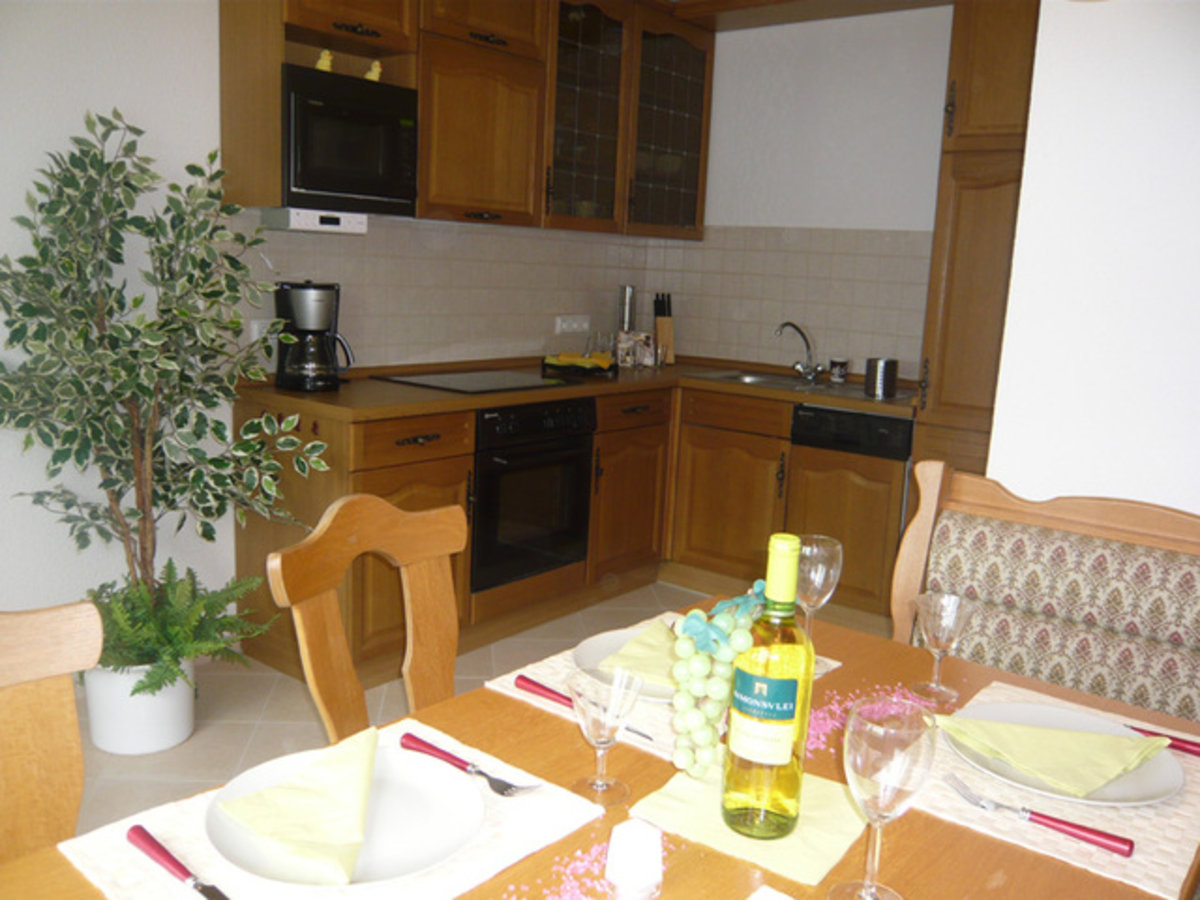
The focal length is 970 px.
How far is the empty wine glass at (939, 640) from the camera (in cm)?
127.7
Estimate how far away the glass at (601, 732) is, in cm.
99.0
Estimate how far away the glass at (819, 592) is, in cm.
137.2
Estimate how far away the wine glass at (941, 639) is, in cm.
127.7
